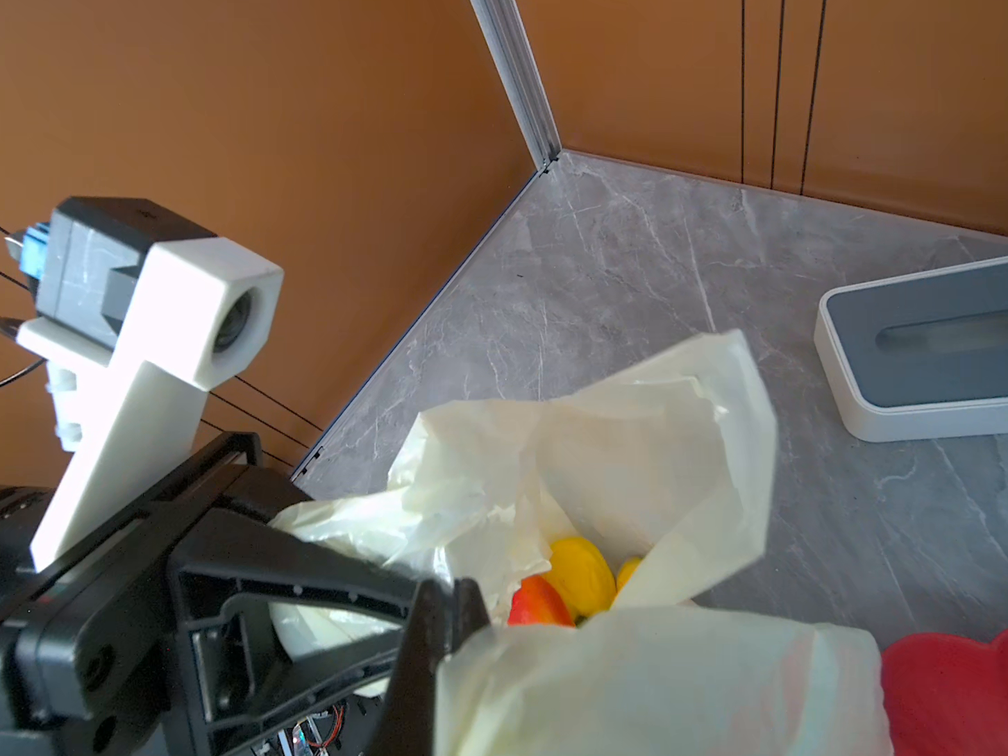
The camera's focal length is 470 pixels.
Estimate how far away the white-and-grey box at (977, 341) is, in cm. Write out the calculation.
Real size ≈ 13.8 cm
Edge pixels: (971, 262), (984, 434)
Size in pixels = √((984 - 971)² + (434 - 262)²) = 172 px
Depth = focal length · real size / size in pixels = 470 · 13.8 / 172 = 37.7 cm
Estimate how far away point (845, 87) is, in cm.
47.6
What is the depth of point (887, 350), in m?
0.405
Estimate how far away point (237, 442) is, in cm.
18.7
